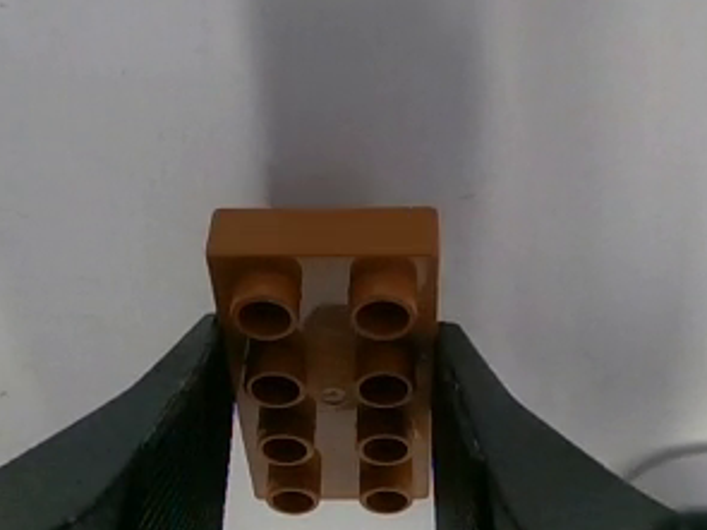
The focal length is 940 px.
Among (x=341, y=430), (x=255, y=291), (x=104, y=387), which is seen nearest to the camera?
(x=255, y=291)

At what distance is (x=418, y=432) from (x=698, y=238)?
0.057 meters

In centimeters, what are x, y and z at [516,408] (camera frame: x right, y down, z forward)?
(1.8, 1.6, 10.6)

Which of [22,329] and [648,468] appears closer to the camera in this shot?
[22,329]

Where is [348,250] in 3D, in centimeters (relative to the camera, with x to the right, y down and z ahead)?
(-0.1, -0.2, 12.5)

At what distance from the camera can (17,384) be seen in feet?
0.581

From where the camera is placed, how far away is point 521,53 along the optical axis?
133mm

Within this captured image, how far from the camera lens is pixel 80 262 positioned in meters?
0.158

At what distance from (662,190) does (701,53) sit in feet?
0.079

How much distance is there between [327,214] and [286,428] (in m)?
0.036

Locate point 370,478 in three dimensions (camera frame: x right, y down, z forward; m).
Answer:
(0.003, 0.035, 0.157)

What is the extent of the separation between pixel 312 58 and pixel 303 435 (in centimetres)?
5.7

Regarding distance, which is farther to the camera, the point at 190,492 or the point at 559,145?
the point at 559,145

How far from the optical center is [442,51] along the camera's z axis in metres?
0.133

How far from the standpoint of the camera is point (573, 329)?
0.168 meters

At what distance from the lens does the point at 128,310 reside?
0.165 metres

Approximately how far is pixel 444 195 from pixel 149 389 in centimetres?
5.9

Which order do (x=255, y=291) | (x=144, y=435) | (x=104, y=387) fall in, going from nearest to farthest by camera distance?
1. (x=144, y=435)
2. (x=255, y=291)
3. (x=104, y=387)

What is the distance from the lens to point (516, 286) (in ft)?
0.530

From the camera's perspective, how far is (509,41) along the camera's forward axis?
13.2cm

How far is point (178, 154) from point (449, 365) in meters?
0.054

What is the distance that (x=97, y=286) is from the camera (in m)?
0.162

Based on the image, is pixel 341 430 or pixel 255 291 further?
pixel 341 430
